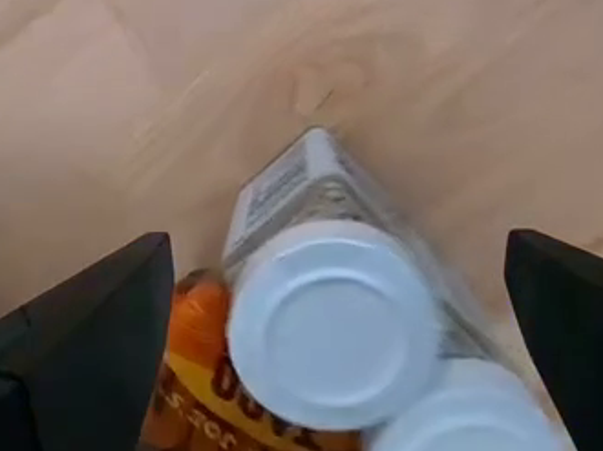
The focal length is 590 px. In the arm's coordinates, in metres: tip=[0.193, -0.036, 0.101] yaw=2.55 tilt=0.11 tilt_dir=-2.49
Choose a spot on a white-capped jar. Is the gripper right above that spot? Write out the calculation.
White-capped jar: at (351, 316)
Spot straight below the gripper: (321, 223)
Offset right in the picture ≈ 0.006 m
Offset up in the picture ≈ -0.018 m
Picture right, in the arm's axes = (cos(yaw), sin(yaw)) = (cos(2.55), sin(2.55)) = (-0.830, 0.558)
Picture up, in the arm's axes = (-sin(yaw), cos(yaw)) = (-0.558, -0.830)
Move = offset right × picture right + offset up × picture up = 0.006 × (-0.830, 0.558) + (-0.018) × (-0.558, -0.830) = (0.005, 0.018) m
New position = tip + move = (0.193, -0.036) + (0.005, 0.018) = (0.198, -0.018) m
Distance to move = √(0.005² + 0.018²) = 0.019 m
Lined up (within 0.02 m)? 0.019 < 0.02, so yes
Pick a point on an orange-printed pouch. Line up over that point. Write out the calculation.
Orange-printed pouch: at (222, 440)
Spot straight below the gripper: (321, 223)
Offset right in the picture ≈ -0.022 m
Offset up in the picture ≈ -0.052 m
Picture right, in the arm's axes = (cos(yaw), sin(yaw)) = (cos(2.55), sin(2.55)) = (-0.830, 0.558)
Picture up, in the arm's axes = (-sin(yaw), cos(yaw)) = (-0.558, -0.830)
Move = offset right × picture right + offset up × picture up = -0.022 × (-0.830, 0.558) + (-0.052) × (-0.558, -0.830) = (0.047, 0.031) m
New position = tip + move = (0.193, -0.036) + (0.047, 0.031) = (0.240, -0.005) m
Distance to move = √(0.047² + 0.031²) = 0.056 m
Lined up before the move (within 0.02 m)? 0.056 ≥ 0.02, so no
